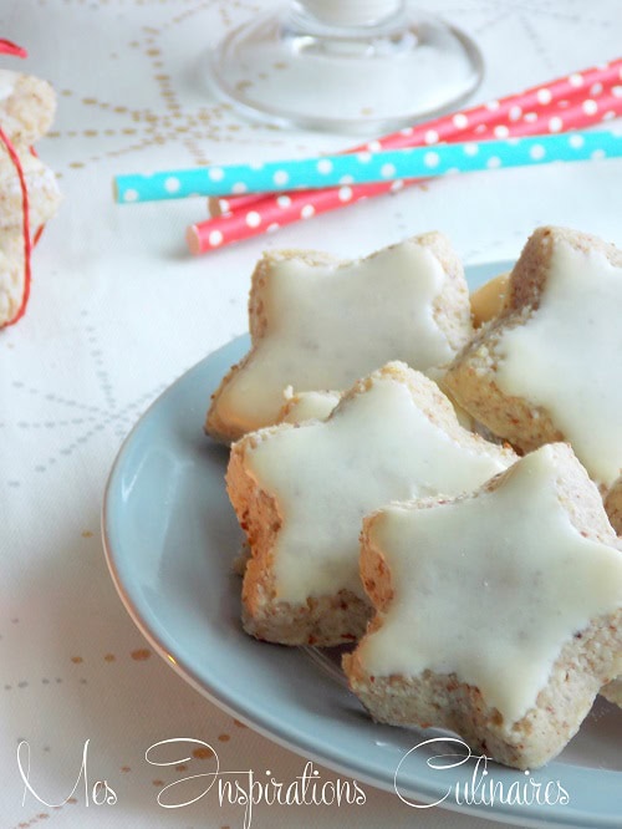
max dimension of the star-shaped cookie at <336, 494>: 5.6 cm
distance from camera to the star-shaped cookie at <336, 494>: 36.1 cm
